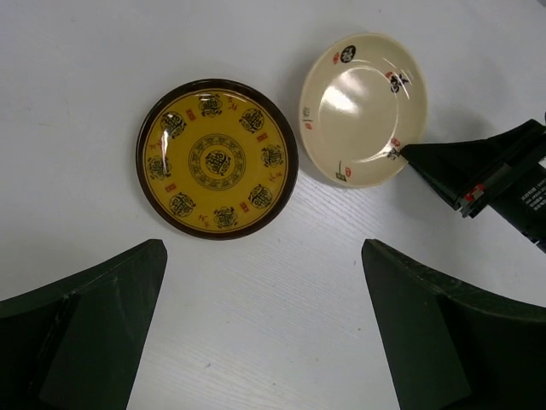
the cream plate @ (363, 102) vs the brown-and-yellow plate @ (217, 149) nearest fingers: The brown-and-yellow plate
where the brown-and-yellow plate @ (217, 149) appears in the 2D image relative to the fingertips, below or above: Above
